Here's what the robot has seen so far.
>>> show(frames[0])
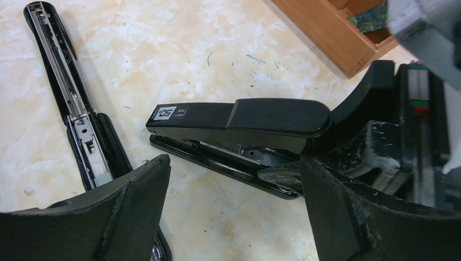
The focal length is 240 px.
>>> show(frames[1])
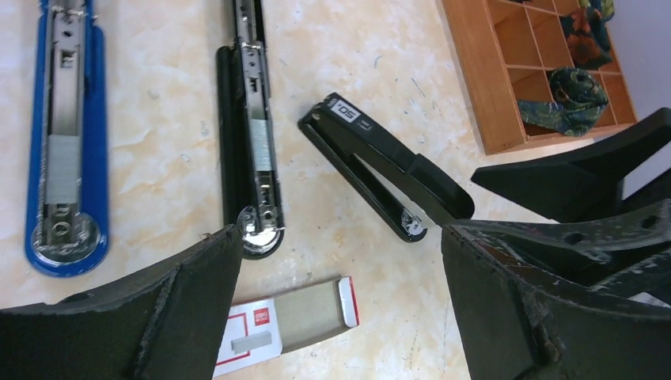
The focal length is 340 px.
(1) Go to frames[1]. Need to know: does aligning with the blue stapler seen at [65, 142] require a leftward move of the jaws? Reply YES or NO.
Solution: YES.
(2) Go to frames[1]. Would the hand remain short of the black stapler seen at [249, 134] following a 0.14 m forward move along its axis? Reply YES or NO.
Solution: NO.
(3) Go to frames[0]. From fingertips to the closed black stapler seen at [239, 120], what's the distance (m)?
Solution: Roughly 0.026 m.
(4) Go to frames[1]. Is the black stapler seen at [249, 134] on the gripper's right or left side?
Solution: Left.
